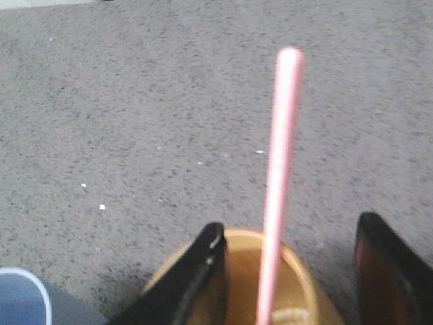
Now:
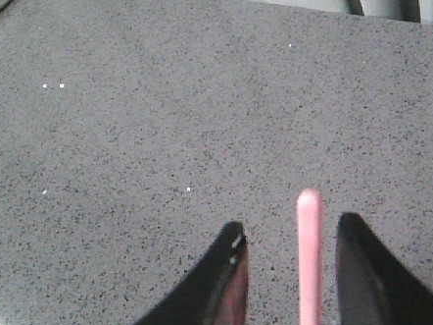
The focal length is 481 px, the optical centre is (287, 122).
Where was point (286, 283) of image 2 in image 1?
[55, 232]
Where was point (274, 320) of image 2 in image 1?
[46, 264]
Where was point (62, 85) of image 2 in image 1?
out of view
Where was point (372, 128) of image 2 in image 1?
[122, 90]
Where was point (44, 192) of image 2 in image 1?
out of view
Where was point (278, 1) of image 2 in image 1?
[37, 4]
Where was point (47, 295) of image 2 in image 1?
out of view
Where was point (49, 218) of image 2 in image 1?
out of view
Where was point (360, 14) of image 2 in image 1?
[112, 1]
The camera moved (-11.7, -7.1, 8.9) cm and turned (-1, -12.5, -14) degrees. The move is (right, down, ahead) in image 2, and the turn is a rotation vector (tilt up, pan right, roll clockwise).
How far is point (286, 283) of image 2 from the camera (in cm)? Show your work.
Same point in image 1: (55, 232)
Lens distortion: small
Corrected for the turn = (55, 232) rotated by (1, 12.5, 14) degrees = (157, 173)
Disparity in x = 157 - 286 = -129 px
Pixels from centre = 157 - 287 = -130 px
Depth = (focal length · move right - pixels from centre · move ahead) / disparity = (481 · (-11.7) - (-130) · 8.9) / (-129) = (-5627.7 - (-1157)) / (-129) = -4470.7 / (-129) = 34.7 cm
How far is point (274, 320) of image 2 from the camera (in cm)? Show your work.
Same point in image 1: (46, 264)
Lens distortion: small
Corrected for the turn = (46, 264) rotated by (1, 12.5, 14) degrees = (143, 199)
Disparity in x = 143 - 274 = -131 px
Pixels from centre = 143 - 287 = -144 px
Depth = (focal length · move right - pixels from centre · move ahead) / disparity = (481 · (-11.7) - (-144) · 8.9) / (-131) = (-5627.7 - (-1281.6)) / (-131) = -4346.1 / (-131) = 33.2 cm
